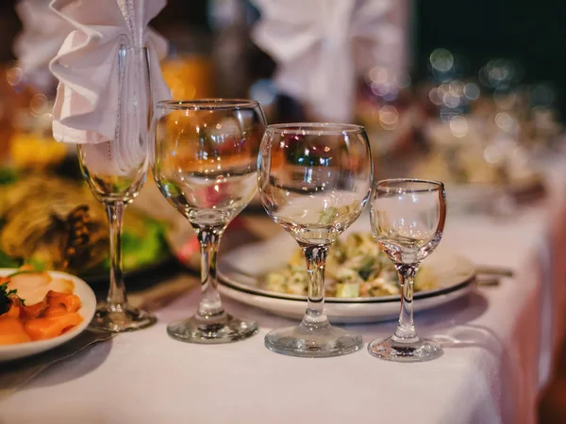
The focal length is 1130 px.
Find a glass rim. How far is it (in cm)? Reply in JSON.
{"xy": [208, 104], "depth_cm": 76.7}
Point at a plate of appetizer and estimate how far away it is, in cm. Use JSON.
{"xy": [344, 278], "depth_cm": 82.5}
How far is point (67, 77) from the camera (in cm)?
76.6
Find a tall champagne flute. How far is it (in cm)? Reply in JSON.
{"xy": [123, 182], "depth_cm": 79.6}
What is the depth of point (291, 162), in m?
0.719
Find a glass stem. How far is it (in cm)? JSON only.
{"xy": [116, 253], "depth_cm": 80.6}
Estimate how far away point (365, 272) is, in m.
0.838
